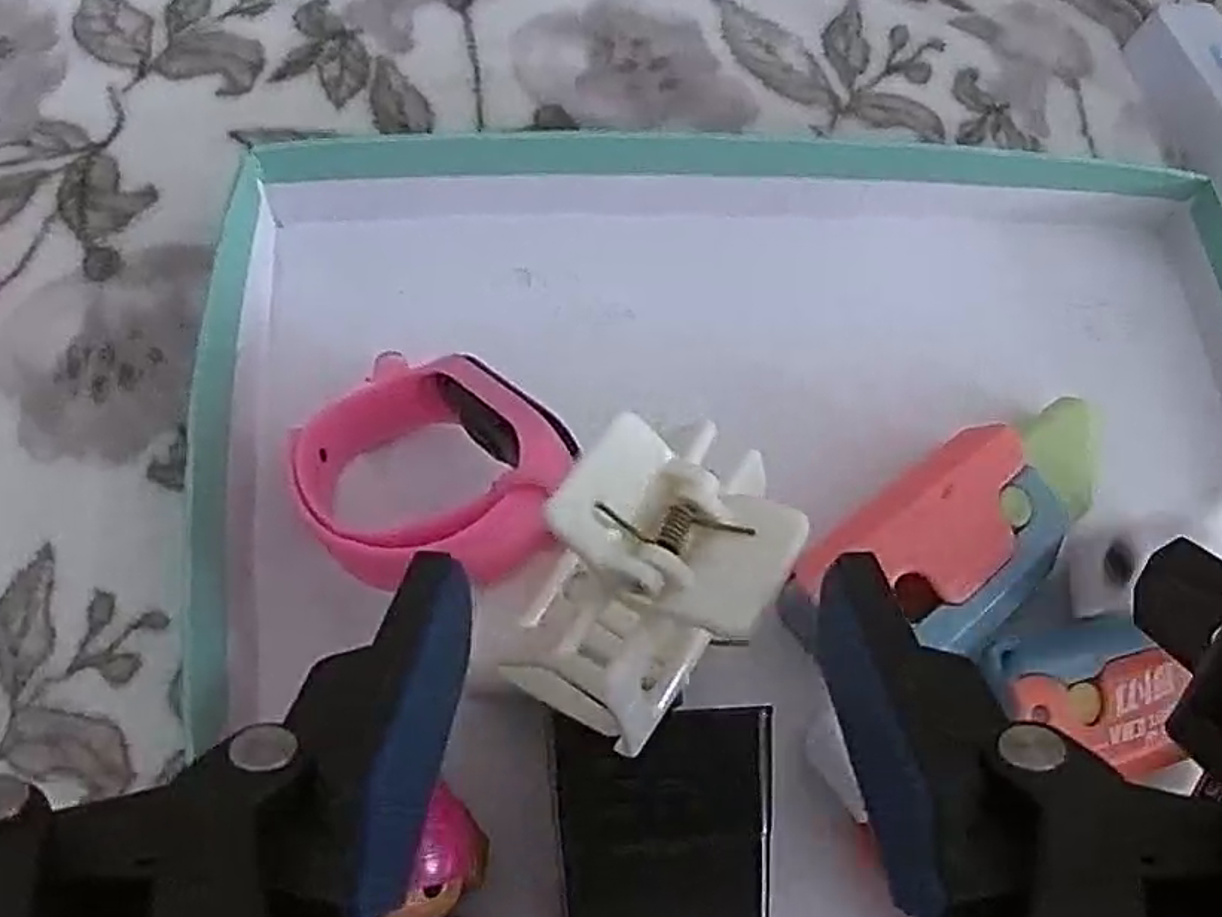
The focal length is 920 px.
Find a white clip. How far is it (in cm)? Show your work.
Pixel: (679, 558)
Endpoints: (545, 511), (742, 639)
Size in pixels = √((742 − 545)² + (639 − 511)²) = 235 px
Real size ≈ 3.4 cm
Distance from the camera = focal length × real size ÷ size in pixels = 920 × 3.4 ÷ 235 = 13.3 cm
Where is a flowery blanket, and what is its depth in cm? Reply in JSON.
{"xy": [26, 42], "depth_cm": 23.9}
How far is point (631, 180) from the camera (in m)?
0.232
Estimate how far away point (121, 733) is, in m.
0.165
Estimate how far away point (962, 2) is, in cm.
32.0
